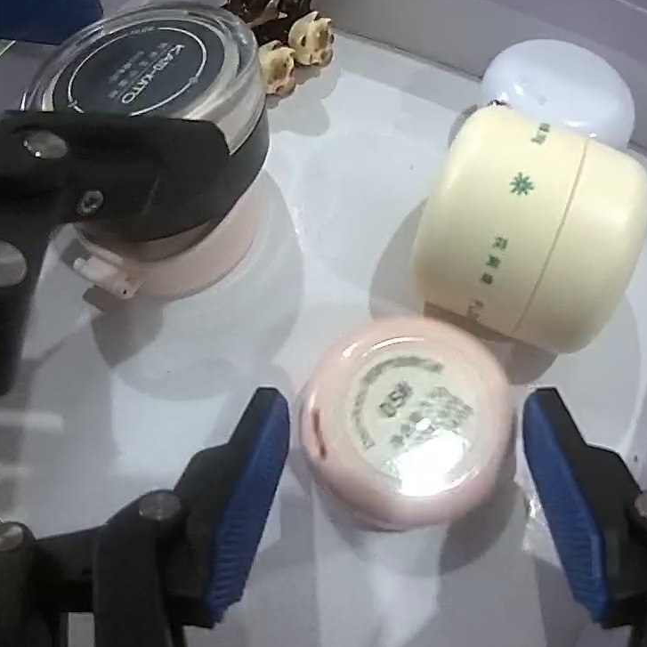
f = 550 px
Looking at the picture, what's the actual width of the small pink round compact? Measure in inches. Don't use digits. two inches
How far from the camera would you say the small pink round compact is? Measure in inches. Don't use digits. five inches
